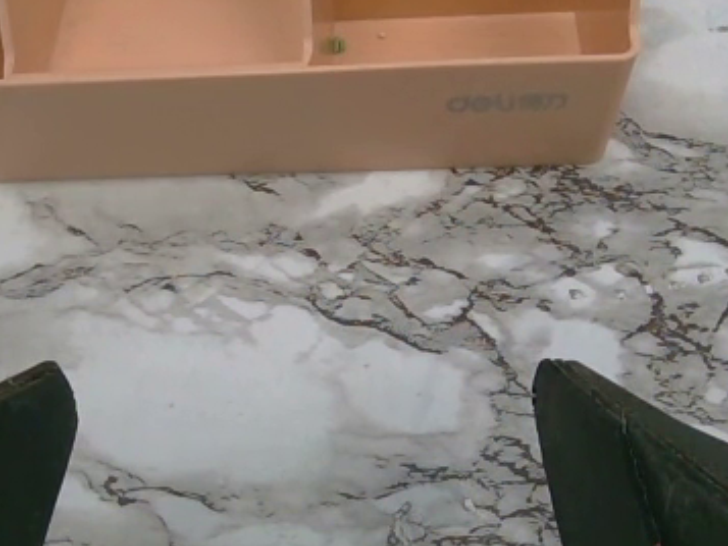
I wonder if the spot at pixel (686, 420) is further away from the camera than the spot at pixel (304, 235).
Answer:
nope
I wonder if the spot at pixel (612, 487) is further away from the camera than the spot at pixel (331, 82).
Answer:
nope
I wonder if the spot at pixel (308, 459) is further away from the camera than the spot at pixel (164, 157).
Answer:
nope
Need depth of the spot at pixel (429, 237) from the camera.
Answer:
0.224m
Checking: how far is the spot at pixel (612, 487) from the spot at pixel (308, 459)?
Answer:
0.096m
